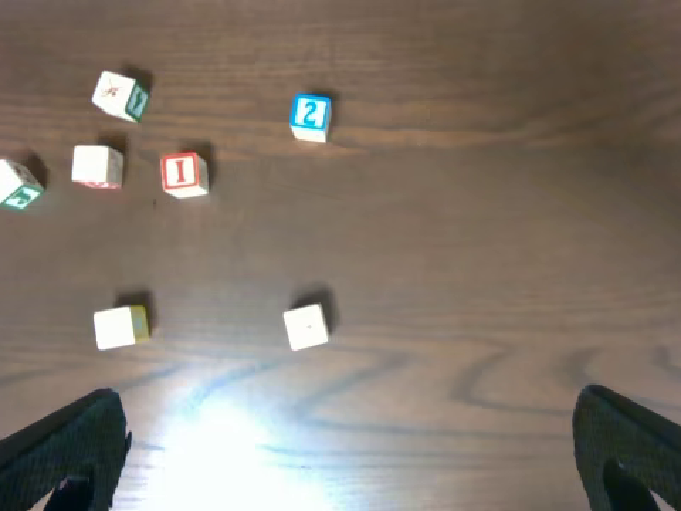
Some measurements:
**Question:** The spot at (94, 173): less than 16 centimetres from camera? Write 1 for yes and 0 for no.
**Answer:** 0

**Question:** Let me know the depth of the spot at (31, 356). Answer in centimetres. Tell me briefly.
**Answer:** Approximately 40.8 centimetres.

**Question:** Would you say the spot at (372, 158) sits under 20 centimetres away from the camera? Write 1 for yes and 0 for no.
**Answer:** 0

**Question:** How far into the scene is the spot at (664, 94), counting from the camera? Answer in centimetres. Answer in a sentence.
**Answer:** Its depth is about 40.8 centimetres.

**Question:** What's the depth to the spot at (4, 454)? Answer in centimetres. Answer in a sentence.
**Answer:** It's about 6.8 centimetres away.

